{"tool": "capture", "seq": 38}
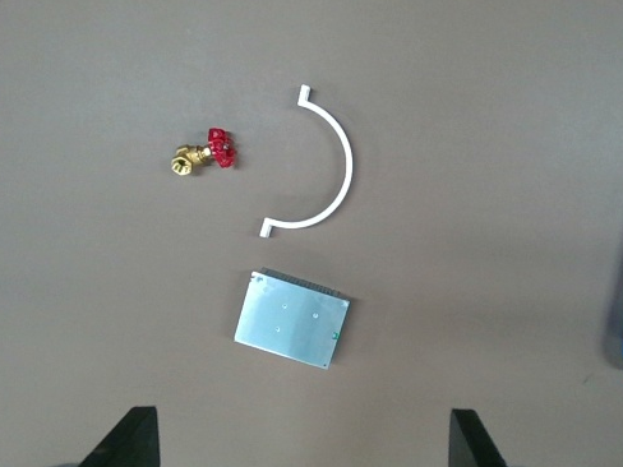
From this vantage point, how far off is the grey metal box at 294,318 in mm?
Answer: 640mm
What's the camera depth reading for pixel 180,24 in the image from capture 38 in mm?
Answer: 639mm
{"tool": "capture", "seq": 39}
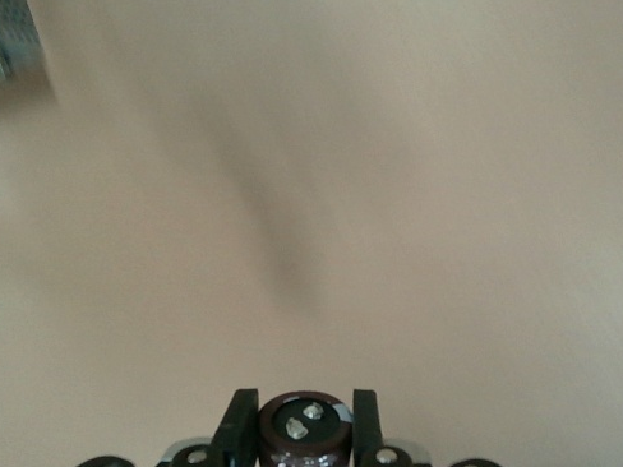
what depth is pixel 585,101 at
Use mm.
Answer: 228mm
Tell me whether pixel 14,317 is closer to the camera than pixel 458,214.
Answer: nope
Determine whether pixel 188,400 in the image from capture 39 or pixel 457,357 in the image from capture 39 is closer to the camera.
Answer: pixel 457,357 in the image from capture 39
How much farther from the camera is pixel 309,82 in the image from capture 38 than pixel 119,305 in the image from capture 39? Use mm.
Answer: 299mm
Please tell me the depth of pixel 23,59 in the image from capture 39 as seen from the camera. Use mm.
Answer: 308mm
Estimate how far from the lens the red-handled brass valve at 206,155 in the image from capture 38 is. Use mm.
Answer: 632mm
